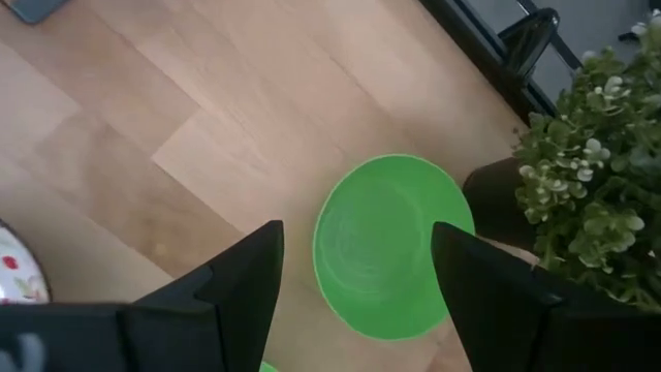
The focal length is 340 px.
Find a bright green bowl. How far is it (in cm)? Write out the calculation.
Position in the image: (398, 194)
Edge pixels: (360, 332), (418, 158)
Apparent size = sqrt((418 - 360)^2 + (332 - 158)^2) = 183 px
Real size: about 13.9 cm
Distance = focal length * real size / apparent size = 340 * 13.9 / 183 = 25.8 cm
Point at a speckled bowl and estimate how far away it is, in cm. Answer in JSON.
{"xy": [24, 287], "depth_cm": 18.6}
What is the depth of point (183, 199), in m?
0.23
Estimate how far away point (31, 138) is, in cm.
20.0
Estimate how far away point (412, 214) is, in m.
0.28
